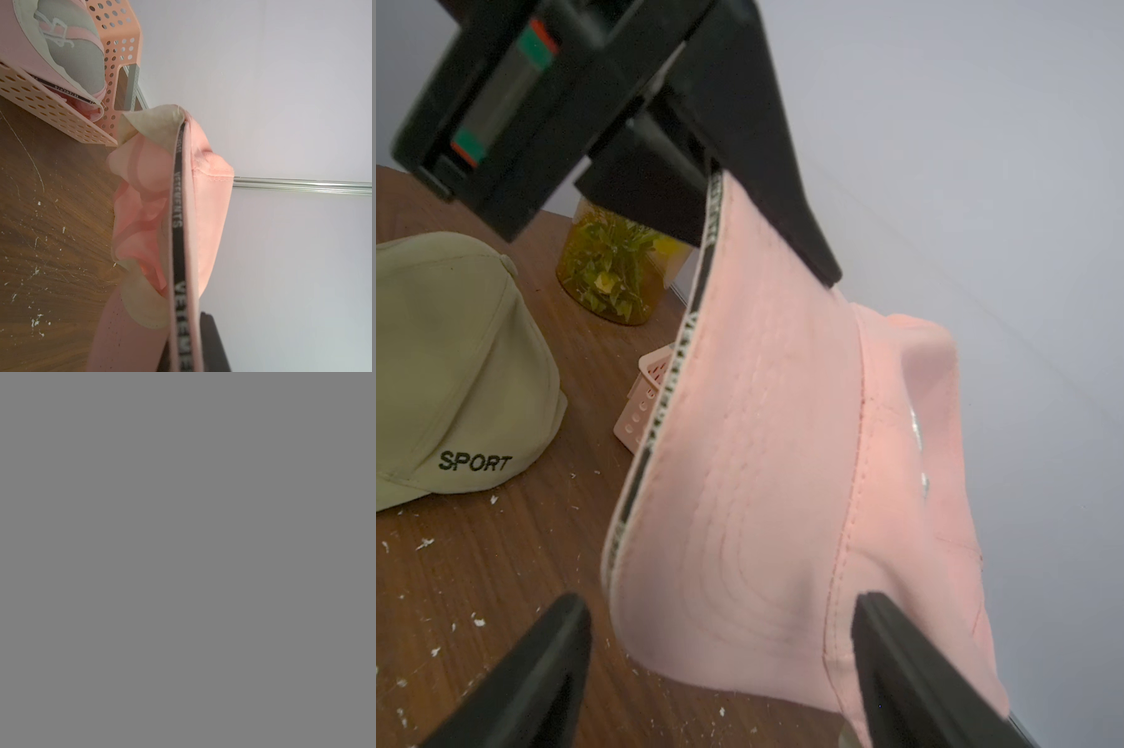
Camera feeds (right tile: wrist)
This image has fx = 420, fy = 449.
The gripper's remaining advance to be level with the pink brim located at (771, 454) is 2.3 centimetres.
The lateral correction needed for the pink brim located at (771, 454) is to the right.
